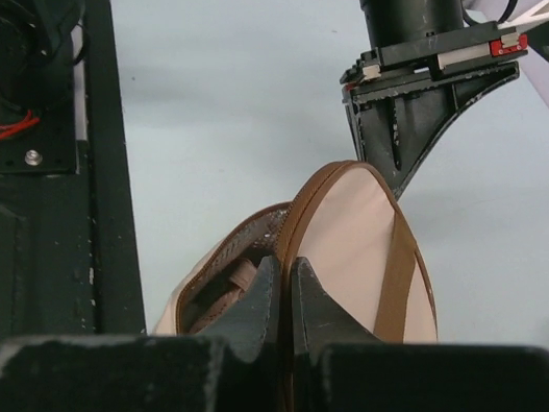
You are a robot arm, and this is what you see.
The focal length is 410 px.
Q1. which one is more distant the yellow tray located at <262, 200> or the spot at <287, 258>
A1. yellow tray not found

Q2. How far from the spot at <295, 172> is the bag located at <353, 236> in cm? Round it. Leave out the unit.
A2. 29

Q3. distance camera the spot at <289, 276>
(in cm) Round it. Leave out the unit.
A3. 12

